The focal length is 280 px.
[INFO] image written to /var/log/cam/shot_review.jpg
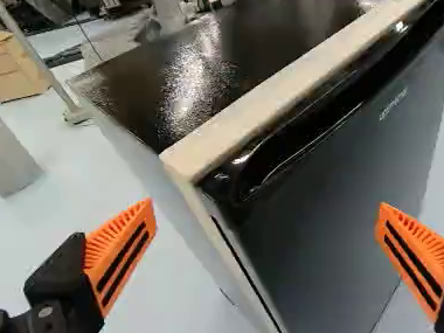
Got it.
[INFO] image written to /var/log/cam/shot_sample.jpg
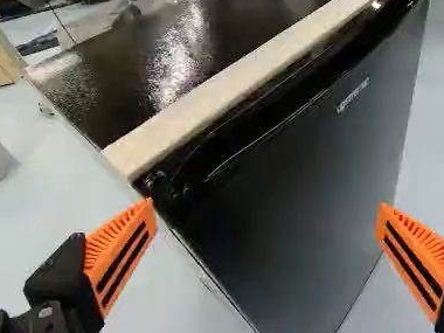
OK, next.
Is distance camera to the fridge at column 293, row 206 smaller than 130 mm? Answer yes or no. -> No.
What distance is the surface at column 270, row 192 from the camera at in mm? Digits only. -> 271
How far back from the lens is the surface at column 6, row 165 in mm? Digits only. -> 1987
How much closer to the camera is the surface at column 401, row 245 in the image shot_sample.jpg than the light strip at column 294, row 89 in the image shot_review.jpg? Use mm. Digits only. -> 109
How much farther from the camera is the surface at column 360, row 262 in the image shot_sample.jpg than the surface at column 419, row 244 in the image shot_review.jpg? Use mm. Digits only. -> 545
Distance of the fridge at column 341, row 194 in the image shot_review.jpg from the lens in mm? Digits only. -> 301
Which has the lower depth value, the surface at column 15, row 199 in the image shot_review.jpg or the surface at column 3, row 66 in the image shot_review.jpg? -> surface at column 15, row 199 in the image shot_review.jpg
